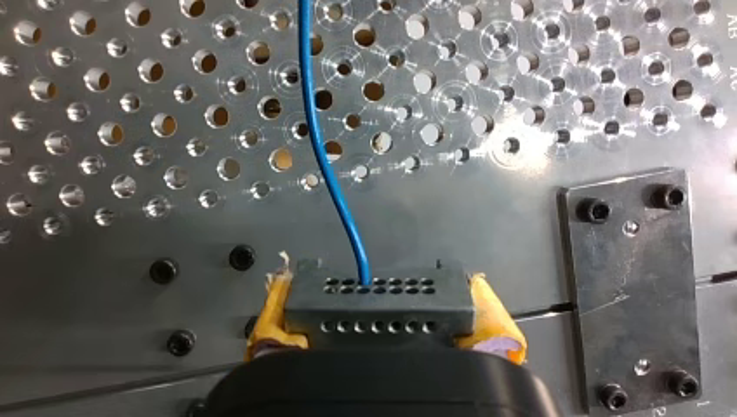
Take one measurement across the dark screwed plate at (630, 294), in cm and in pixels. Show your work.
Real size ≈ 5.0 cm
Edge pixels: (571, 300), (694, 285)
Size in pixels = sqrt((694 - 571)^2 + (300 - 285)^2) = 124 px
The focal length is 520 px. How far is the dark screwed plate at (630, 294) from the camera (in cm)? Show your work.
Depth = focal length * real size / size in pixels = 520 * 5.0 / 124 = 21.0 cm
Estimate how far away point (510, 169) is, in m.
0.208
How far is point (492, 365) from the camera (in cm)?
8.1
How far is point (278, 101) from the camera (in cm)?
19.8
